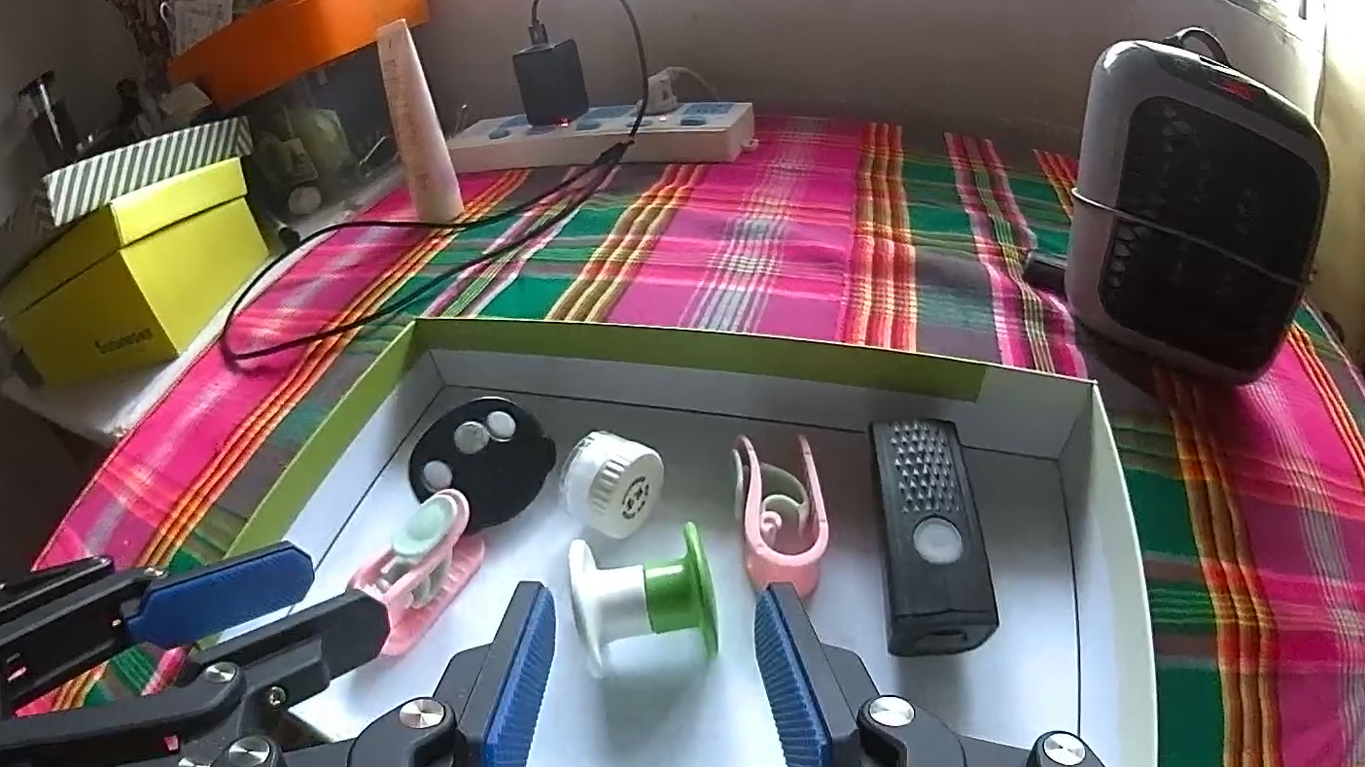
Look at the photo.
To give the black remote more sideways clearance from the mint button at <425, 525>, which way should the black remote be slid in the image, left or right?
Answer: right
If the rule is 'grab the black remote unless it is closer to the camera than the white tube', should the black remote be grabbed?
Answer: no
Which side edge of the image is the green-and-white spool not nearer to than the white tube, right or left?
Answer: left
Were this image turned on its side counterclockwise, would the white ribbed cap at <615, 484> be shown above or below the black remote?
Answer: below
Because of the white tube, which side of the frame is the safe lane, left or right?
Answer: right
Should I tell a person facing the camera to turn to their left from the pink curled clip to find the black disc?
Answer: no
